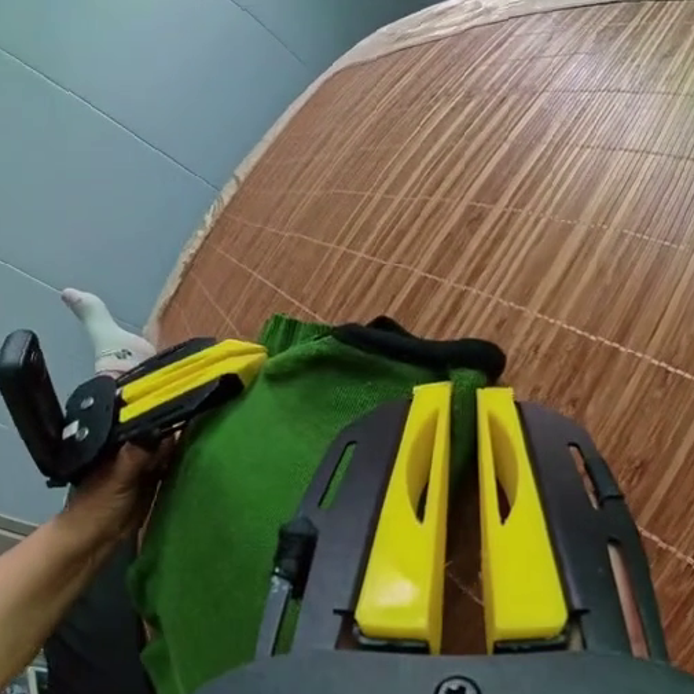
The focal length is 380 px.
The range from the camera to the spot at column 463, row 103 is 0.29 m.
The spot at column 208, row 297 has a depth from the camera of 0.55 m.
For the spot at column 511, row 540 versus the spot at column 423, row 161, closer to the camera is the spot at column 511, row 540.
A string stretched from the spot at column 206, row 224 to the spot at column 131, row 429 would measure 0.55 m.
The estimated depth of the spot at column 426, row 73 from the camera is 0.39 m.
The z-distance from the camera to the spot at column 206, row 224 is 0.70 m.
